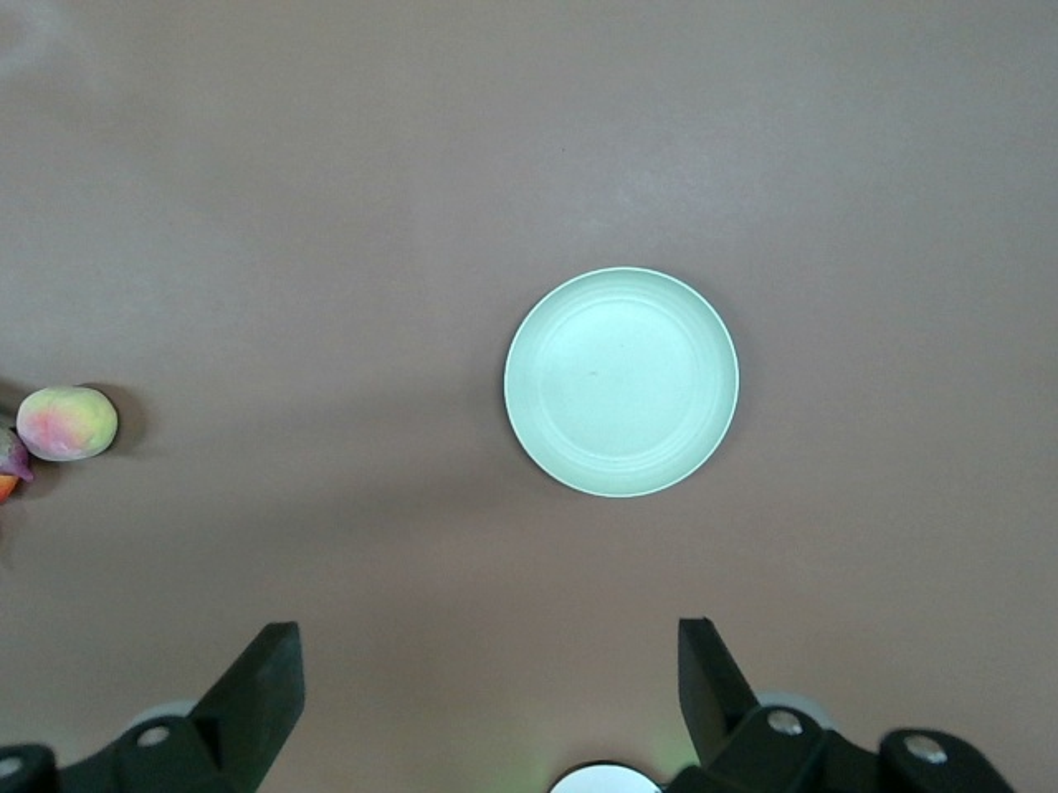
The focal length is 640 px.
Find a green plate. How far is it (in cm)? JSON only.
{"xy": [622, 382], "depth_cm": 63.5}
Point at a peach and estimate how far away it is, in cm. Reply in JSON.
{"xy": [68, 422], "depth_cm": 60.7}
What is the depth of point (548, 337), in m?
0.627
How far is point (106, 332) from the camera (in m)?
0.650
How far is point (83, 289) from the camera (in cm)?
64.2
